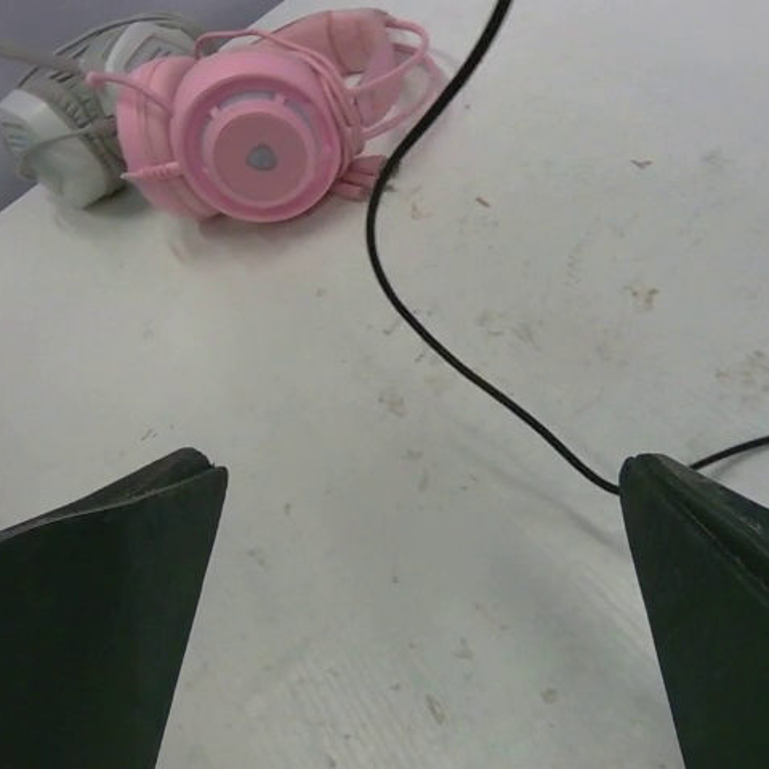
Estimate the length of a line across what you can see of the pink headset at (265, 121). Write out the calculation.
True size ≈ 22.4 cm
Edges: (125, 158), (441, 75)
Apparent size = sqrt((441 - 125)^2 + (158 - 75)^2) = 327 px
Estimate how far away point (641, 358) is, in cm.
32.1
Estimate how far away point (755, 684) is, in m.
0.092
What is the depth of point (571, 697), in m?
0.254
